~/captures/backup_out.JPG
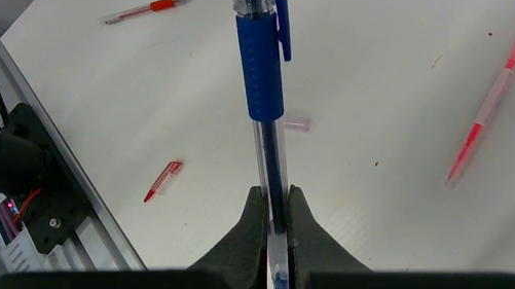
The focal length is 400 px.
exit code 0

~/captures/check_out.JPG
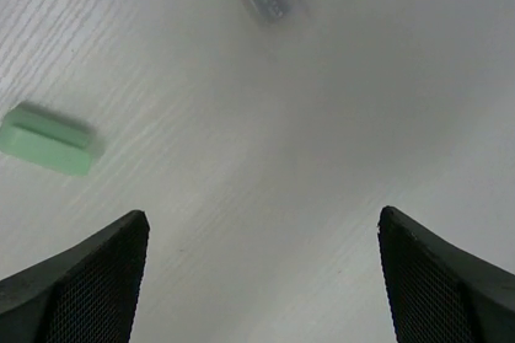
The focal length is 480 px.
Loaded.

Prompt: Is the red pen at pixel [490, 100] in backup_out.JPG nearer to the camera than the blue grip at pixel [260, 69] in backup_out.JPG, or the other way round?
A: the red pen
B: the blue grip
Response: B: the blue grip

